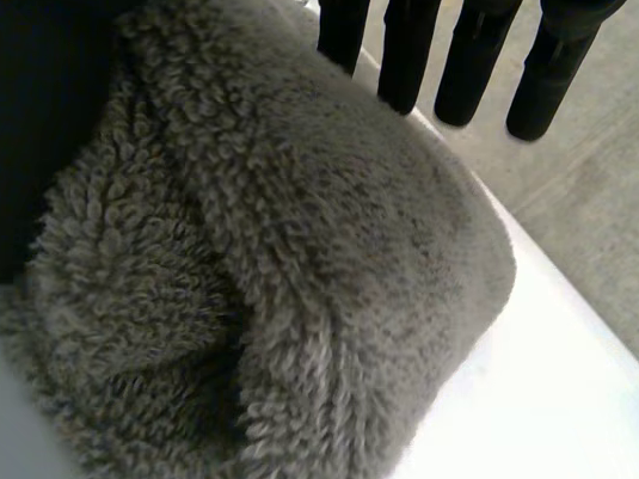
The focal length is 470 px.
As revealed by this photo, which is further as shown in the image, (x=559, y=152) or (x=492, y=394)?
(x=559, y=152)

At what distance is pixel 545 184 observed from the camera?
0.619 metres

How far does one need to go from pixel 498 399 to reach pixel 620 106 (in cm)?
53.1

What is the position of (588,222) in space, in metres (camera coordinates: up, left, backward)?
(0.021, -0.343, -0.587)

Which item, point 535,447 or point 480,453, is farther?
point 535,447

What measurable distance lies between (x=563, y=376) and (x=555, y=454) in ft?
0.304

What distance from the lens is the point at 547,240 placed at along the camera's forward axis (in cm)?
61.4

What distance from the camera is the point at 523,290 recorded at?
36.9 cm

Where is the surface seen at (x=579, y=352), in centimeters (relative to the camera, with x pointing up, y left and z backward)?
(-8.8, -20.1, -35.6)

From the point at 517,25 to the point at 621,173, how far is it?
0.254 metres

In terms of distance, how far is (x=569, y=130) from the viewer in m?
0.605

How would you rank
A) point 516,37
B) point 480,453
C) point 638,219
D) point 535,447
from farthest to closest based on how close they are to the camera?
point 516,37 > point 638,219 > point 535,447 > point 480,453

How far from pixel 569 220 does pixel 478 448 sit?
1.713 ft

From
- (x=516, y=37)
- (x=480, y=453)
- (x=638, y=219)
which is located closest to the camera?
(x=480, y=453)

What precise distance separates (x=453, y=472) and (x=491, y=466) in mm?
25

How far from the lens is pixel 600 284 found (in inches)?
22.65

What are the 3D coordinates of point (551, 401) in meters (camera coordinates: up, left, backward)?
(-0.084, -0.120, -0.240)

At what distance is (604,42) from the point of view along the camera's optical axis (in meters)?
0.582

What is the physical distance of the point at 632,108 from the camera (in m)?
0.562

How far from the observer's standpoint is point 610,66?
22.77 inches

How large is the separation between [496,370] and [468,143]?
52.4 cm

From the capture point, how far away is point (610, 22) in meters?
0.578

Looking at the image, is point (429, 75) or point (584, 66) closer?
point (584, 66)
